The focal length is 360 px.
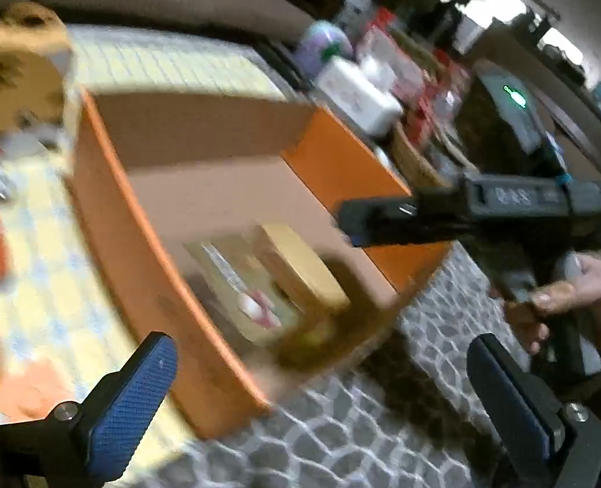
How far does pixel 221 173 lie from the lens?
0.38 metres

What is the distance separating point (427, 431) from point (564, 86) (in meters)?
2.15

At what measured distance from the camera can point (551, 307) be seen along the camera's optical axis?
0.19m

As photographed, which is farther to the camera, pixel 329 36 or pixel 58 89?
pixel 329 36

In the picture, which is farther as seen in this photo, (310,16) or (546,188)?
(310,16)

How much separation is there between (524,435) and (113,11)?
113.1cm

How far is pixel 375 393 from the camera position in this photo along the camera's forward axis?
0.969 ft

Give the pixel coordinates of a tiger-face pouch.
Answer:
[2, 83]

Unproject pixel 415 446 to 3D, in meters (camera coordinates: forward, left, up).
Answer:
(0.274, -0.102, -0.186)

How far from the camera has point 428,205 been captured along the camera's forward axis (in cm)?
18.2

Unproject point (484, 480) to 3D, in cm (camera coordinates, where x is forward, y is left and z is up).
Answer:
(27.8, -19.0, -25.4)

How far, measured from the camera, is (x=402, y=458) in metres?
0.26

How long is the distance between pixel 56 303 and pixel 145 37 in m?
0.51

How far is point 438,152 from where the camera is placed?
598 mm

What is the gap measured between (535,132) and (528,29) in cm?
223.0

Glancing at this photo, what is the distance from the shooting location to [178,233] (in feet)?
0.97

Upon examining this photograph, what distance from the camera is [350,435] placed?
25.3 cm

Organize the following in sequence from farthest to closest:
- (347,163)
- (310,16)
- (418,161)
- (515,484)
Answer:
(310,16) → (418,161) → (347,163) → (515,484)
